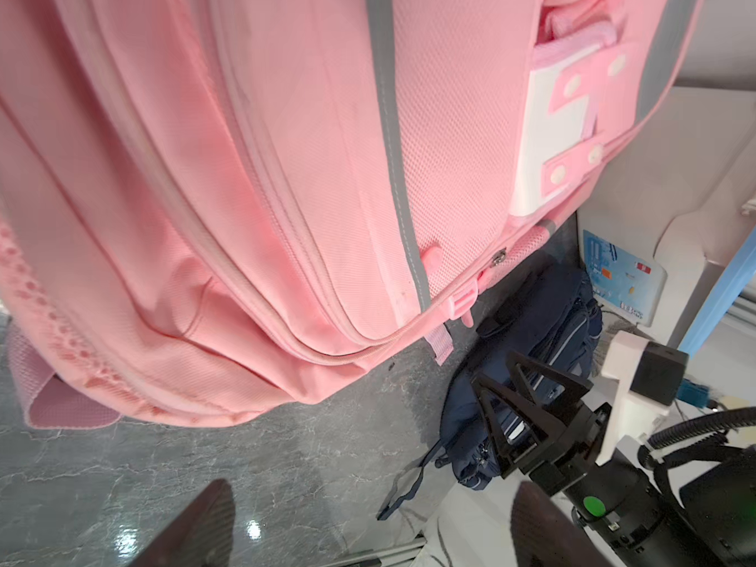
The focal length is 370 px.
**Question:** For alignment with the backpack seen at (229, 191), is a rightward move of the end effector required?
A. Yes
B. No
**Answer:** B.

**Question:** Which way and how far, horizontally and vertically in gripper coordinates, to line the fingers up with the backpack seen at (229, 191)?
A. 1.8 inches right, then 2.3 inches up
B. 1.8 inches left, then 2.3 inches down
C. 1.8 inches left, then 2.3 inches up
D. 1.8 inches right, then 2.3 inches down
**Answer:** C.

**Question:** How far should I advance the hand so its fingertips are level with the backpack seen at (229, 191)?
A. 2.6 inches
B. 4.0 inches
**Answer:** A.

